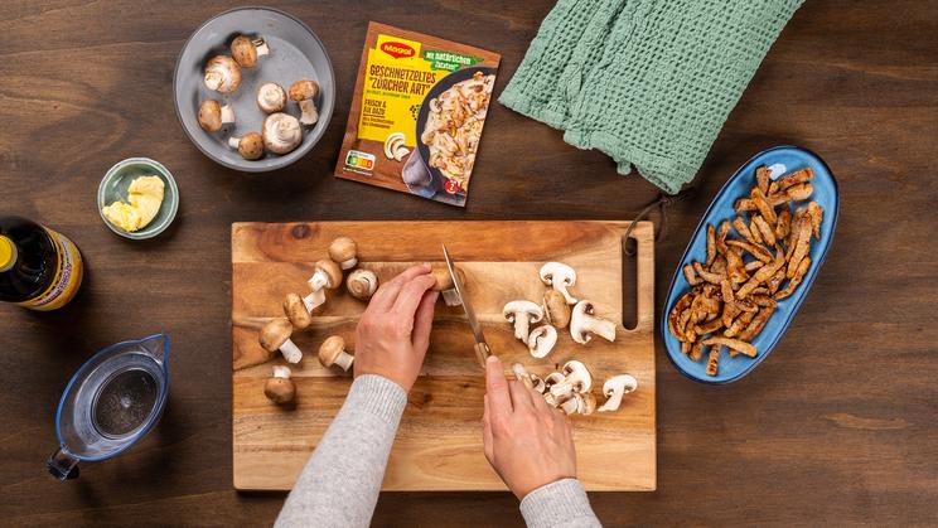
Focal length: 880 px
Query: I'm curious how wide the seasoning packet at [417, 114] is.
Result: The span of the seasoning packet at [417, 114] from edge to edge is 4.7 inches.
Query: Q: distance between the blue oval plate at [700, 250] and the seasoning packet at [417, 114]?
Result: The direct distance between the blue oval plate at [700, 250] and the seasoning packet at [417, 114] works out to 10.9 inches.
Query: Does the wooden cutting board at [451, 347] measure less than 22 inches from side to side?
Result: Yep
Query: Any idea how wide the blue oval plate at [700, 250] is?
Result: For the blue oval plate at [700, 250], the width is 4.3 inches.
Query: Determine whether the butter pat at [136, 204] or the glass measuring jug at [110, 403] is larger by longest dimension.
Result: The larger object between the butter pat at [136, 204] and the glass measuring jug at [110, 403] turns out to be the glass measuring jug.
